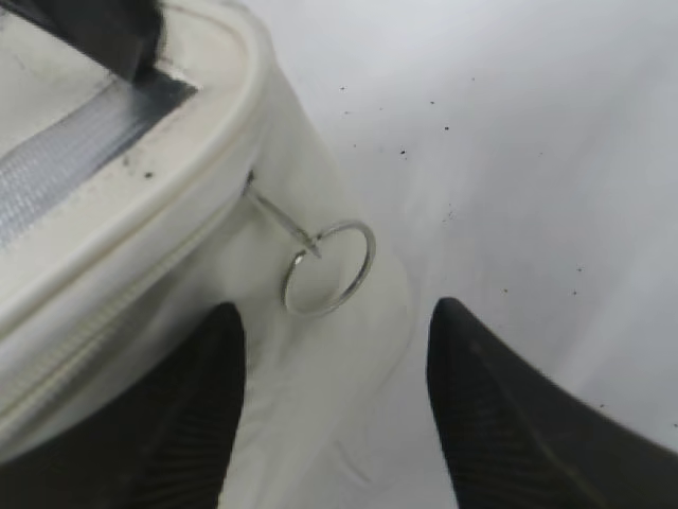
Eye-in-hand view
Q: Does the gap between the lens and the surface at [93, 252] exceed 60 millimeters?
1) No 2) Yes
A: 2) Yes
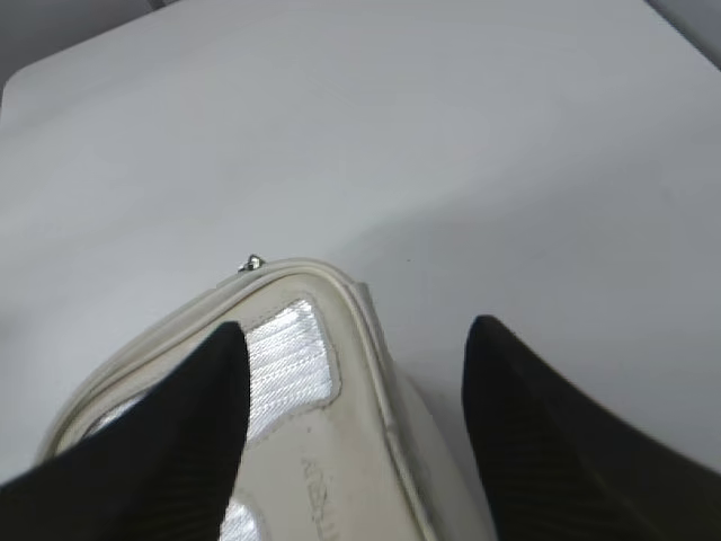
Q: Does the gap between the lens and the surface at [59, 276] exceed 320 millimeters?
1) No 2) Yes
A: 2) Yes
